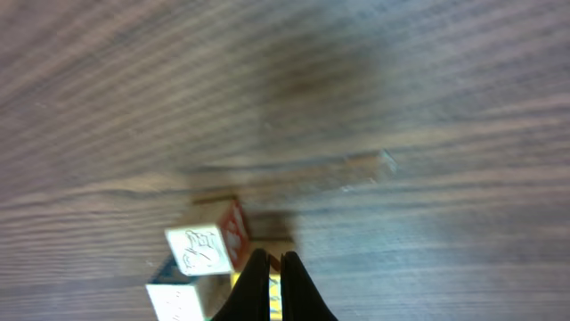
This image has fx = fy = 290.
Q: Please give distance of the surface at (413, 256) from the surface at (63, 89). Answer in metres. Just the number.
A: 0.23
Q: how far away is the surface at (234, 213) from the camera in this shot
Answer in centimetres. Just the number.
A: 17
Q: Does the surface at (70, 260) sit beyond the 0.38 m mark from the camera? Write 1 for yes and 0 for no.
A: 0
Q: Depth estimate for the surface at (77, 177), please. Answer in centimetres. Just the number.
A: 19
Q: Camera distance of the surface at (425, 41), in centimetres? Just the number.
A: 13
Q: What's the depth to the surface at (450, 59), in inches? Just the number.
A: 5
